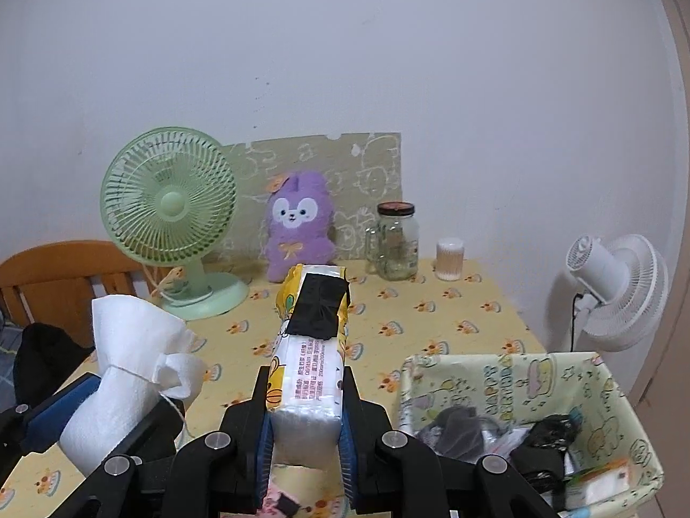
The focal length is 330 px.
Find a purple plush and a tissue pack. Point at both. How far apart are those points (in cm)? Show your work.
Purple plush: pixel (298, 216), depth ≈ 62.3 cm
Tissue pack: pixel (307, 365), depth ≈ 10.2 cm
Difference across the image ≈ 17.3 cm
Depth difference = 62.3 - 10.2 = 52.1 cm
Distance = sqrt(difference across the image^2 + depth difference^2) = sqrt(17.3^2 + 52.1^2) = 54.9 cm
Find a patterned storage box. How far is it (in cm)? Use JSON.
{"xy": [520, 389], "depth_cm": 23.8}
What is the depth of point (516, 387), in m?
0.240
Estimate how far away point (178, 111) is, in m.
0.625
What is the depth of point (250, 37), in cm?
54.0
